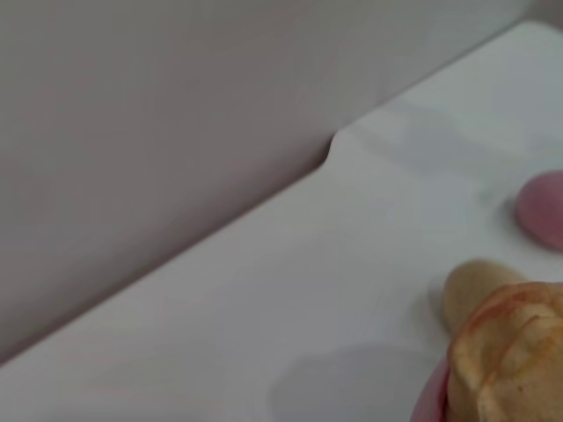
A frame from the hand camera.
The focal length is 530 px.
At which pixel can you see a wall, and how far away, in centimetres? If it isn't there, say 'not visible'.
(177,132), 34.5 cm

How far does the spot at (413,91) lie from the point of view of this shot? (in centimetres)
Roughly 55.8 cm.

What's the distance to the spot at (340,338) from the camera position? (in centimetres)
Its depth is about 35.2 cm.

